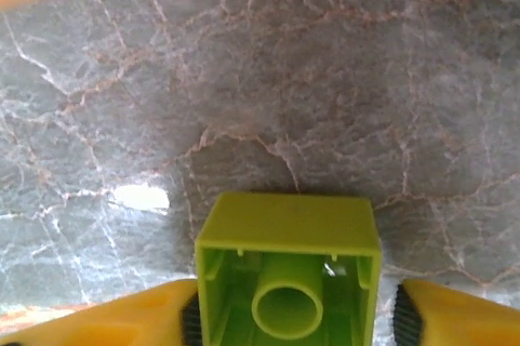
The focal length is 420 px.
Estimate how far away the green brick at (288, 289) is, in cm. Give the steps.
Physical span: about 3.2 cm
Endpoints: (199, 285), (376, 293)
Apparent span = sqrt((376 - 199)^2 + (293 - 285)^2) = 177 px
Depth = focal length * physical span / apparent span = 420 * 3.2 / 177 = 7.6 cm
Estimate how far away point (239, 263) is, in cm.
9.1
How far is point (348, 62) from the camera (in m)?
0.084
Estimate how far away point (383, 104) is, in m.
0.086
